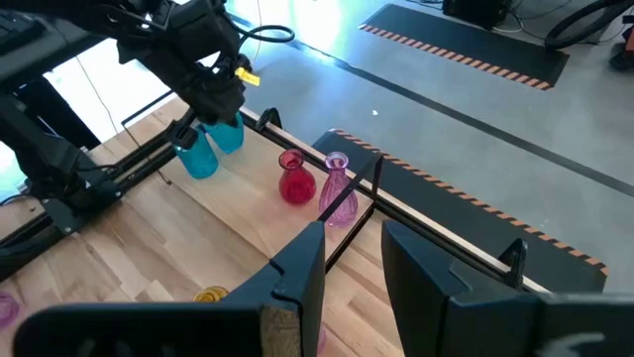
Estimate the distance from the camera to the pink vase at pixel x=344, y=216.
54.7 centimetres

Estimate the distance from the camera to the red vase at pixel x=298, y=187.
56.4 centimetres

Before I pick it up, is the red vase at pixel x=298, y=187 wider than 3 centimetres?
yes

